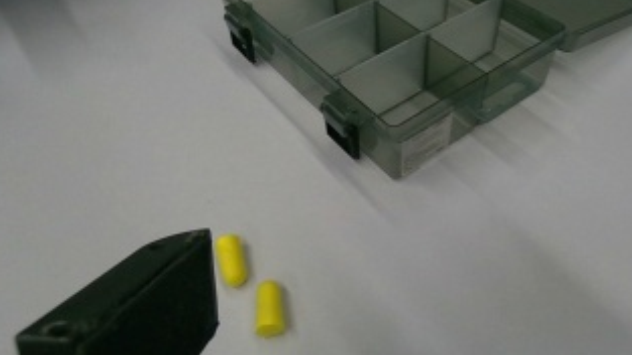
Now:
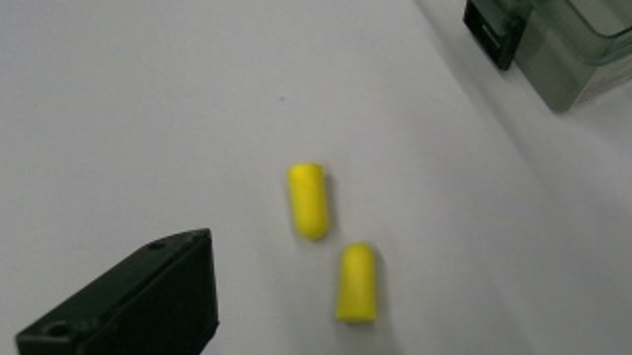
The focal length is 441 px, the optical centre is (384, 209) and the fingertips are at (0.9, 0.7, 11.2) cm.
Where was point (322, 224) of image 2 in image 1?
[242, 274]
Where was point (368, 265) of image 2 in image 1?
[275, 293]
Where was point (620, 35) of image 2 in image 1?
[404, 123]
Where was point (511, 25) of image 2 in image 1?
[348, 129]
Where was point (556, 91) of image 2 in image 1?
[391, 166]
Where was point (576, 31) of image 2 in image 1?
[380, 126]
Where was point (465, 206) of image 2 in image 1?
[342, 248]
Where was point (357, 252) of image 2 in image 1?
[266, 285]
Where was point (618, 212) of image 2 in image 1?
[447, 233]
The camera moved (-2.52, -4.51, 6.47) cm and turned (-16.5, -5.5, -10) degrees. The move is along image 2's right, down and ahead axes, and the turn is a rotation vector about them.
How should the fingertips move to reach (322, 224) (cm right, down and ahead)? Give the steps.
Match in image 1: (242, 274)
Lens distortion: small
With the camera's turn undone = (242, 274) rotated by (16.5, 5.5, 10) degrees = (289, 125)
Shift in y = 125 − 224 = -99 px
Pixels from centre = 125 − 209 = -84 px
Depth = (focal length × move down − pixels from centre × move ahead) / shift = (441 × (-4.51) − (-84) × 6.47) / (-99) = (-1988.91 − (-543.48)) / (-99) = -1445.43 / (-99) = 14.6 cm
Right of the camera = (x − centre x) × depth / focal length = (322 − 384) × 14.6 / 441 = -2.1 cm
Down from the camera = (y − centre y) × depth / focal length = (224 − 209) × 14.6 / 441 = 0.5 cm
From the fingertips = (right, down, depth) − fingertips = (-2.1, 0.5, 14.6) − (0.9, 0.7, 11.2) = (-3.0, -0.2, 3.4) cm
If I closed now, would that point be between the fingertips? no
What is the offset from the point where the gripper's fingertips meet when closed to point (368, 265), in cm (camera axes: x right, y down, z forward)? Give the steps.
Match in image 1: (275, 293)
Lens distortion: small
With the camera's turn undone = (275, 293) rotated by (16.5, 5.5, 10) degrees = (318, 149)
Shift in y = 149 − 265 = -116 px
Pixels from centre = 149 − 209 = -60 px
Depth = (focal length × move down − pixels from centre × move ahead) / shift = (441 × (-4.51) − (-60) × 6.47) / (-116) = (-1988.91 − (-388.2)) / (-116) = -1600.71 / (-116) = 13.8 cm
Right of the camera = (x − centre x) × depth / focal length = (368 − 384) × 13.8 / 441 = -0.5 cm
Down from the camera = (y − centre y) × depth / focal length = (265 − 209) × 13.8 / 441 = 1.8 cm
From the fingertips = (right, down, depth) − fingertips = (-0.5, 1.8, 13.8) − (0.9, 0.7, 11.2) = (-1.4, 1.1, 2.6) cm
If I closed now, would that point be between the fingertips? no
